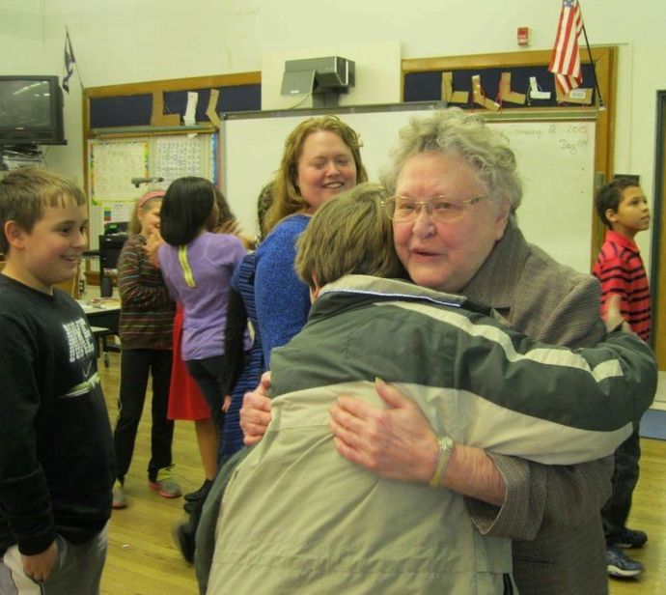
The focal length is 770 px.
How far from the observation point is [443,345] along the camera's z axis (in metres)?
1.00

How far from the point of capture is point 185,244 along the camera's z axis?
3.32 meters

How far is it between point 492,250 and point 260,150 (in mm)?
5153

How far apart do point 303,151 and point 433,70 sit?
13.8 ft

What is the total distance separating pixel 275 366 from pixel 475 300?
0.31 meters

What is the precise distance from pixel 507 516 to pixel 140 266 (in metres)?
3.00

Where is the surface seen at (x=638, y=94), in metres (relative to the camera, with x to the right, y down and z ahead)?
(2.14, -1.42, 5.43)

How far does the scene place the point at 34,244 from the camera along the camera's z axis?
1838 mm

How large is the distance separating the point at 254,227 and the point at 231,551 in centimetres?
520

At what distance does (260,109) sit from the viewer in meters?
6.75

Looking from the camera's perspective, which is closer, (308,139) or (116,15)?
(308,139)

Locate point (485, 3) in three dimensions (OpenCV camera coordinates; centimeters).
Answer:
(115, -222, 584)

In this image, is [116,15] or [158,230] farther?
[116,15]

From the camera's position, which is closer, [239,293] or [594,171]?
[239,293]

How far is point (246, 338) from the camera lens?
256cm

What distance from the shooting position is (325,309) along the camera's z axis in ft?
3.67

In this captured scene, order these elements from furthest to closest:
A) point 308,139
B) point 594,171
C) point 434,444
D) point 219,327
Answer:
point 594,171
point 219,327
point 308,139
point 434,444

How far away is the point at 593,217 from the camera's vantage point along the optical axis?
5.49 metres

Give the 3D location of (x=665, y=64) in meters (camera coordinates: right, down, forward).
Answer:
(2.28, -1.60, 5.31)

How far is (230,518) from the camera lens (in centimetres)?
109

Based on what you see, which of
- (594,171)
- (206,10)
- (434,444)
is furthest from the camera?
(206,10)

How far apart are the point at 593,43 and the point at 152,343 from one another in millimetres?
3808

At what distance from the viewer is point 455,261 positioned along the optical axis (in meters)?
1.27
